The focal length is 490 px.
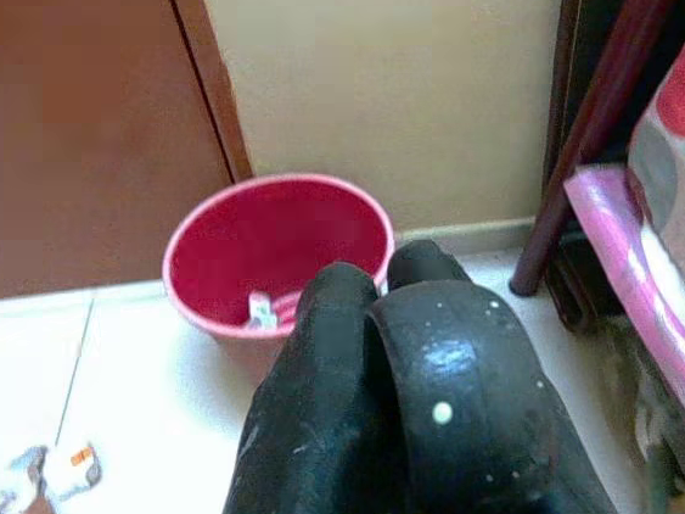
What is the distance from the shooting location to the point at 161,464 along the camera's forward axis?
2.442 ft

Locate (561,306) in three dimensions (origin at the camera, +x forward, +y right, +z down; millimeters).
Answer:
(823, 369, 83)

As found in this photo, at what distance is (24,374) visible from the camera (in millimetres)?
853

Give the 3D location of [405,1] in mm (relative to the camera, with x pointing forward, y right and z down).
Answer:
(569, 74, -296)

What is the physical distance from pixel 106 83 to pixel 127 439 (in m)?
0.52

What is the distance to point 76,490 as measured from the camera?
720 millimetres

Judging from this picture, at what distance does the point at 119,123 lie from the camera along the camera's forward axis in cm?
66.5

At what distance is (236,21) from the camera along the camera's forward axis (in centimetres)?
57.6

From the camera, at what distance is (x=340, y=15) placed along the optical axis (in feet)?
1.89

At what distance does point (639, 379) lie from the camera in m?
0.64

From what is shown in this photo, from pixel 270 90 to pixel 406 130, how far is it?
20.2 centimetres

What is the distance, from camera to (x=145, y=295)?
3.086 ft

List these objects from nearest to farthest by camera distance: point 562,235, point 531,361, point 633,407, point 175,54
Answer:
point 531,361
point 175,54
point 633,407
point 562,235

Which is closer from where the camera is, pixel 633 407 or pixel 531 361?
pixel 531 361

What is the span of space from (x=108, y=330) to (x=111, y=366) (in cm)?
7.4

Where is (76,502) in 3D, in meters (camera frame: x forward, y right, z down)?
(0.715, -0.381, 0.351)

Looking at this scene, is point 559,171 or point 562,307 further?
point 562,307

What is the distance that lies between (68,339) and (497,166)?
80.0 cm

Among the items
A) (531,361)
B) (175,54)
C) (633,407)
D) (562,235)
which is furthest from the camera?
(562,235)

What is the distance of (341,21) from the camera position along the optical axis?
0.58 meters

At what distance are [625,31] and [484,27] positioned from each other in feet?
0.55

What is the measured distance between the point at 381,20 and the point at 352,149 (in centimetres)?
19.6
